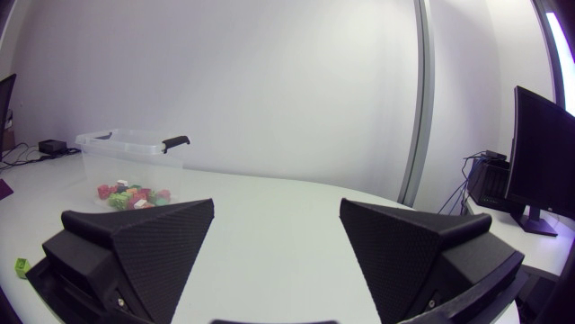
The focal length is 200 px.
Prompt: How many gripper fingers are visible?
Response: Two fingers.

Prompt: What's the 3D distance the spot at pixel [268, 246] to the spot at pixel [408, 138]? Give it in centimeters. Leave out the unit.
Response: 83.0

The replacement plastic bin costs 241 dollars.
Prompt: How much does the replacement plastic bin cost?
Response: The replacement plastic bin costs 241 dollars.

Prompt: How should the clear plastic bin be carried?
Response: Keep it level and upright.

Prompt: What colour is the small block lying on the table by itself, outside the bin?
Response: The block is green.

